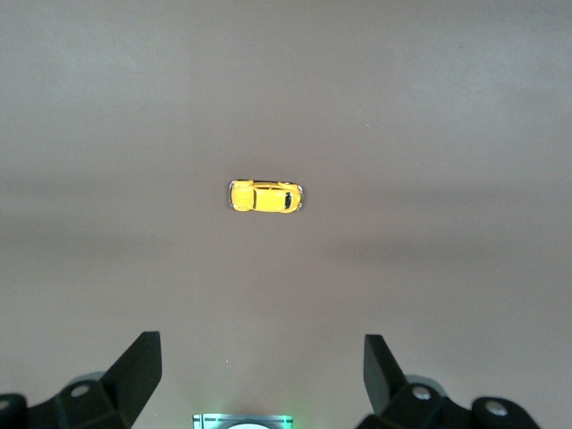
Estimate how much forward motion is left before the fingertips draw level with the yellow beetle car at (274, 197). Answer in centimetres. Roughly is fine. 35 cm
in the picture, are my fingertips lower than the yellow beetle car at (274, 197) Yes
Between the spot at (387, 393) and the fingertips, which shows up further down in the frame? The spot at (387, 393)
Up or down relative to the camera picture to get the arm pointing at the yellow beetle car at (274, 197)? Up
